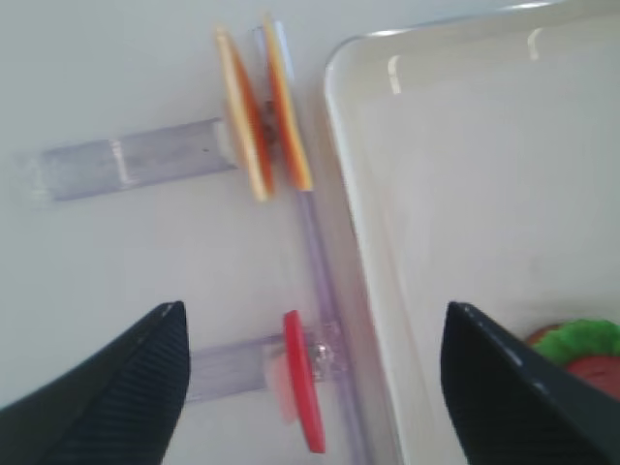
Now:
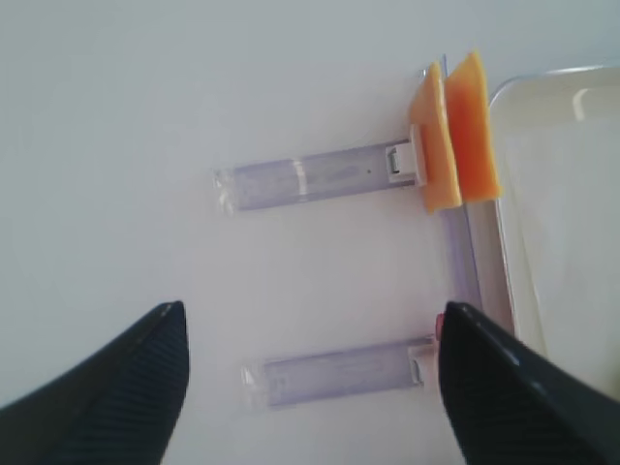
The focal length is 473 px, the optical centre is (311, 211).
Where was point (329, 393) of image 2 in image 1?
hidden
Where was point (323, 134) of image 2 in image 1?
[145, 107]
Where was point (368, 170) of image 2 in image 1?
[203, 149]
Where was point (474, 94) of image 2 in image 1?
[270, 62]
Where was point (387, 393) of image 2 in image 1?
[237, 397]
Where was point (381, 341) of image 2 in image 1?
[228, 342]
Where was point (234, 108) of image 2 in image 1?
[34, 79]
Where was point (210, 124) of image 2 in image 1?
[6, 99]
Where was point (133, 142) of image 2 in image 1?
out of view
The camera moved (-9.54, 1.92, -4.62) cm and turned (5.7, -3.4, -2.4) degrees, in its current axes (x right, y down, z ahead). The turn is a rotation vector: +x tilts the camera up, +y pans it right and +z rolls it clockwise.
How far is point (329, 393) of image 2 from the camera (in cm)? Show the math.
Same point in image 1: hidden, so can't triangulate
Depth ≈ 36.3 cm
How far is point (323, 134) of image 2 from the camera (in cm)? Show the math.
Same point in image 1: (145, 107)
Lens distortion: small
Corrected for the turn = (145, 107) rotated by (-5.7, 3.4, 2.4) degrees = (182, 151)
Parallax in x = 182 − 323 = -141 px
Pixels from centre = 182 − 311 = -129 px
Depth = (focal length × move right − pixels from centre × move ahead) ÷ parallax = (473 × (-9.54) − (-129) × (-4.62)) ÷ (-141) = (-4512.42 − 595.98) ÷ (-141) = -5108.4 ÷ (-141) = 36.2 cm
